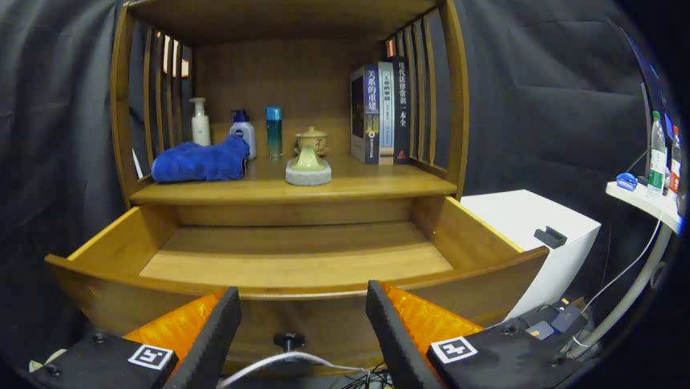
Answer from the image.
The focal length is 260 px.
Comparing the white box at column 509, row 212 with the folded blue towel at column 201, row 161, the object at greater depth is the white box.
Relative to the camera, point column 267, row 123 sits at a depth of 0.61 metres.
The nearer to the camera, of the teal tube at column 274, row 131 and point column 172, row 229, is point column 172, row 229.
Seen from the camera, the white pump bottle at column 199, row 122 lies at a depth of 0.56 metres.
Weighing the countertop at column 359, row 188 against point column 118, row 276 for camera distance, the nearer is point column 118, row 276.
